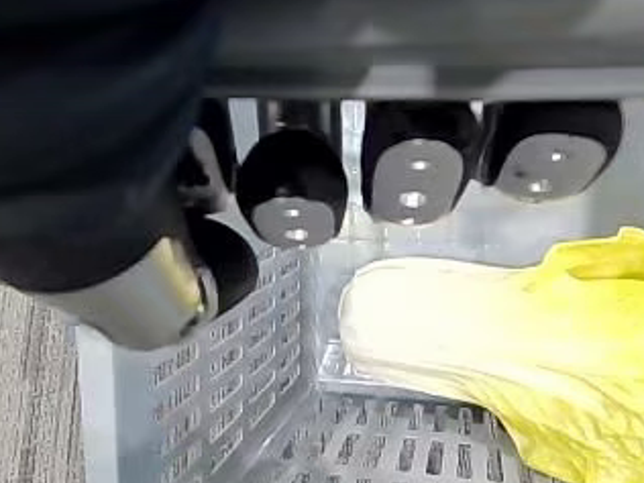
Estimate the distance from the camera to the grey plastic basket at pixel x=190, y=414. roughly 24 cm
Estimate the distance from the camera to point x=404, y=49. roughly 7 cm
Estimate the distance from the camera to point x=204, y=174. roughly 9 cm
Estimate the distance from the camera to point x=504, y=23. roughly 6 cm
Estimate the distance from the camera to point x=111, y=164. roughly 6 cm
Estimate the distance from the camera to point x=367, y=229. roughly 36 cm
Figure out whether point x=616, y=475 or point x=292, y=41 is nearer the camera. point x=292, y=41
